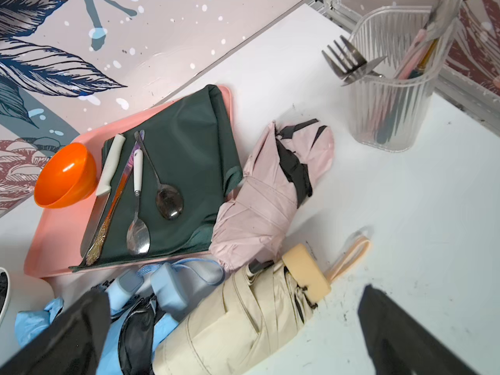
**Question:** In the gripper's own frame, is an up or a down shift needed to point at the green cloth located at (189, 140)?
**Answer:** down

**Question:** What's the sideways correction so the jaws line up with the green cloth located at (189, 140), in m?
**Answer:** left 0.069

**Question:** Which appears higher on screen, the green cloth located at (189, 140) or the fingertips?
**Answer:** the green cloth located at (189, 140)

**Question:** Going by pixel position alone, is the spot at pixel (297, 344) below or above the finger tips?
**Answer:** below

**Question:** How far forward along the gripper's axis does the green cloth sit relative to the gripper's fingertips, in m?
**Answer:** 0.317

